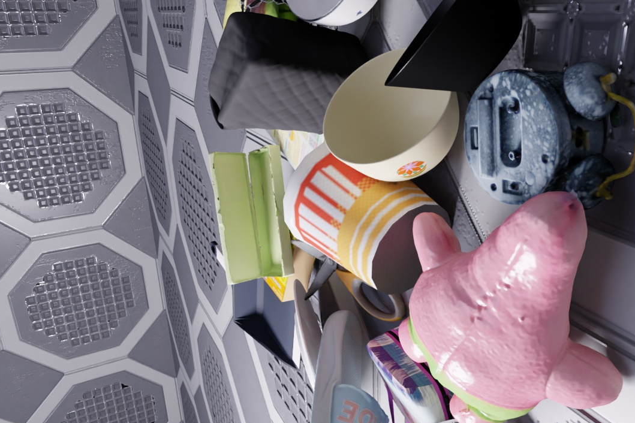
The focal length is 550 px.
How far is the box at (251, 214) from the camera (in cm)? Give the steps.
Endpoints: (242, 152), (258, 278)
Actual span ≈ 17.7 cm
Span in the image = sqrt((258 - 242)^2 + (278 - 152)^2) = 127 px
Depth = focal length * actual span / span in the image = 550 * 17.7 / 127 = 76.7 cm
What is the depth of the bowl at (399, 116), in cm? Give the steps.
Endpoints: (405, 49), (325, 141)
Actual span ≈ 10.5 cm
Span in the image = sqrt((405 - 325)^2 + (141 - 49)^2) = 122 px
Depth = focal length * actual span / span in the image = 550 * 10.5 / 122 = 47.3 cm
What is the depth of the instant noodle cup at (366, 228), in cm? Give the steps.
Endpoints: (283, 194), (422, 272)
Actual span ≈ 15.2 cm
Span in the image = sqrt((422 - 283)^2 + (272 - 194)^2) = 159 px
Depth = focal length * actual span / span in the image = 550 * 15.2 / 159 = 52.6 cm
